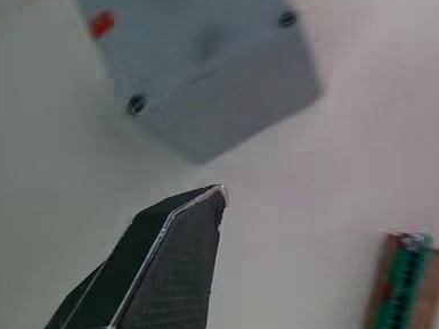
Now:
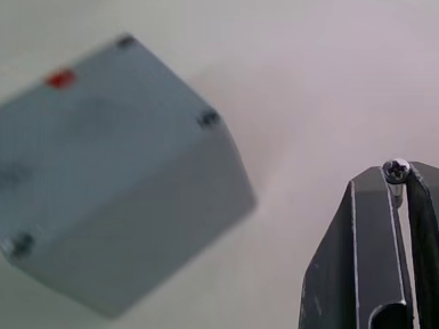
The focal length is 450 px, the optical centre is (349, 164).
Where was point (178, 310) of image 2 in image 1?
[250, 169]
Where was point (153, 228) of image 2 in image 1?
[231, 103]
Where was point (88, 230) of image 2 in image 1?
[181, 104]
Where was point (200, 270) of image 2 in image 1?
[268, 138]
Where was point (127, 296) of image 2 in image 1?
[209, 153]
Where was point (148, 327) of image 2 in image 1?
[227, 179]
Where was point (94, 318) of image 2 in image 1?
[184, 166]
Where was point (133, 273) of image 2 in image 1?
[215, 137]
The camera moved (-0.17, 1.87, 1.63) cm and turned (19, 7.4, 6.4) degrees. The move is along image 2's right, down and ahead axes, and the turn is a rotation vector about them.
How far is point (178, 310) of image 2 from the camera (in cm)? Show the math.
Same point in image 1: (250, 169)
Lens distortion: small
Without the rotation = (250, 169) rotated by (-19, -7.4, -6.4) degrees = (188, 344)
Shift in y = 344 - 310 = 34 px
Pixels from centre = 344 - 164 = 180 px
Depth = (focal length × move down - pixels from centre × move ahead) / shift = (450 × 1.87 - 180 × 1.63) / 34 = (841.5 - 293.4) / 34 = 548.1 / 34 = 16.1 cm
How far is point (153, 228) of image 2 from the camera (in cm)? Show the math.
Same point in image 1: (231, 103)
Lens distortion: small
Without the rotation = (231, 103) rotated by (-19, -7.4, -6.4) degrees = (166, 272)
Shift in y = 272 - 228 = 44 px
Pixels from centre = 272 - 164 = 108 px
Depth = (focal length × move down - pixels from centre × move ahead) / shift = (450 × 1.87 - 108 × 1.63) / 44 = (841.5 - 176.04) / 44 = 665.46 / 44 = 15.1 cm
